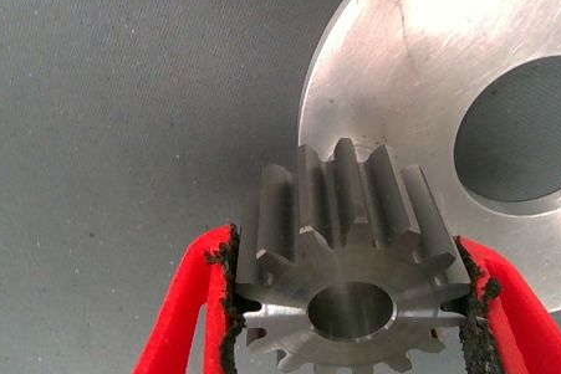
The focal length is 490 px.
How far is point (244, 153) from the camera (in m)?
0.14
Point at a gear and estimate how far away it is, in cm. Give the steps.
Pixel: (351, 265)
Edges: (236, 284), (451, 239)
Apparent size = √((451 − 236)² + (284 − 239)²) = 220 px
Physical size ≈ 3.6 cm
Distance from the camera = focal length × physical size ÷ apparent size = 490 × 3.6 ÷ 220 = 8.0 cm
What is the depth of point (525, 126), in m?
0.14
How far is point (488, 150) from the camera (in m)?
0.14
